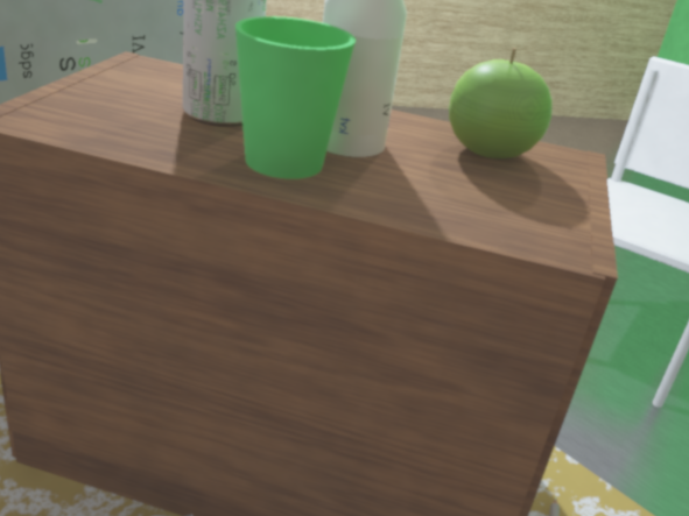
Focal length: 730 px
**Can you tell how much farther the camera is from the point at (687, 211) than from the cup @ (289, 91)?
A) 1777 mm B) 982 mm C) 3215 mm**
A

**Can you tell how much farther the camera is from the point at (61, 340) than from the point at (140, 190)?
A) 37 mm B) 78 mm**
B

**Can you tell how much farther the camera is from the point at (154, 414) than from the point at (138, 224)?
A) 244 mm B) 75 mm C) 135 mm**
B

